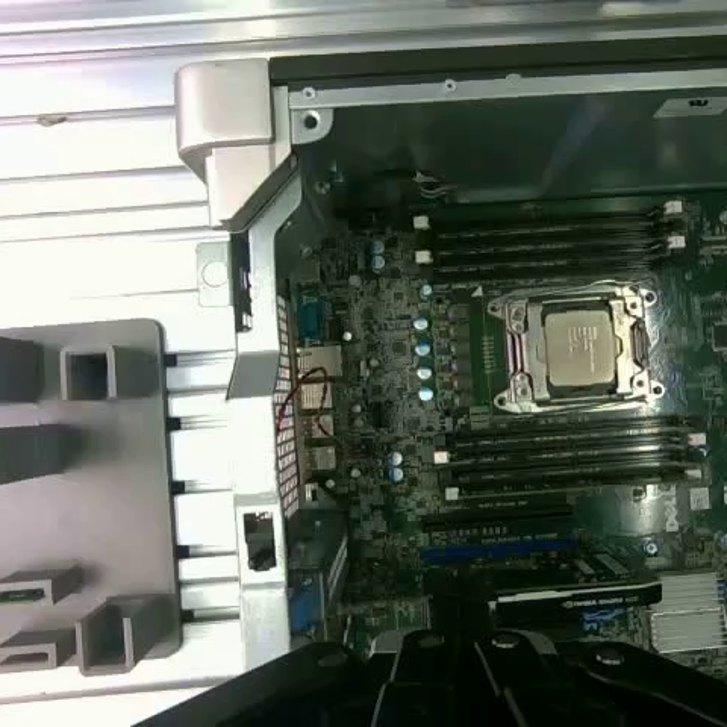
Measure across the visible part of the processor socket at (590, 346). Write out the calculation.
Actual size ≈ 8.5 cm
Opposite edges: (506, 352), (648, 343)
Size in pixels = sqrt((648 - 506)^2 + (352 - 343)^2) = 142 px
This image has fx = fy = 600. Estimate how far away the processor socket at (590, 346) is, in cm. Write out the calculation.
Distance from the camera = focal length * actual size / size in pixels = 600 * 8.5 / 142 = 35.9 cm
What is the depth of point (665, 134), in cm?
27.5
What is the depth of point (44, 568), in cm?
36.1
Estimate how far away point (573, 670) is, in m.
0.107
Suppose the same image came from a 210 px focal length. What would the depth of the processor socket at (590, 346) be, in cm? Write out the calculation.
Distance from the camera = focal length * actual size / size in pixels = 210 * 8.5 / 142 = 12.6 cm
